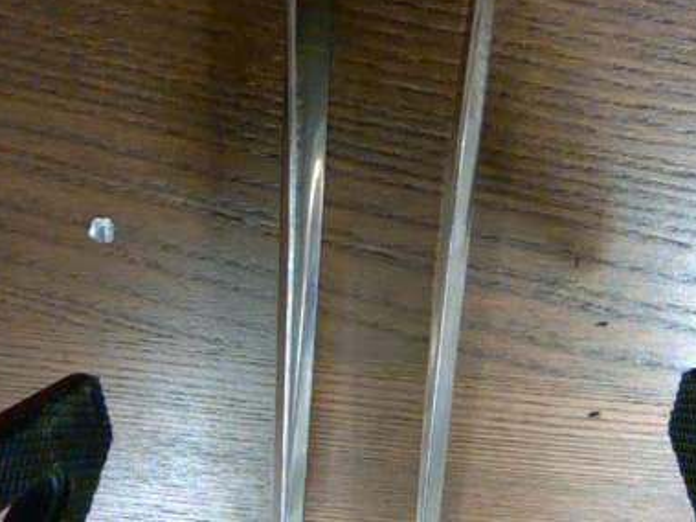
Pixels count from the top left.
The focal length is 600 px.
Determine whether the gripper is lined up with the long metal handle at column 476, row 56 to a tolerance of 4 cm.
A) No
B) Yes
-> A)
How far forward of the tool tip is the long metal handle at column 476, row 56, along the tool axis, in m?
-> 0.018 m
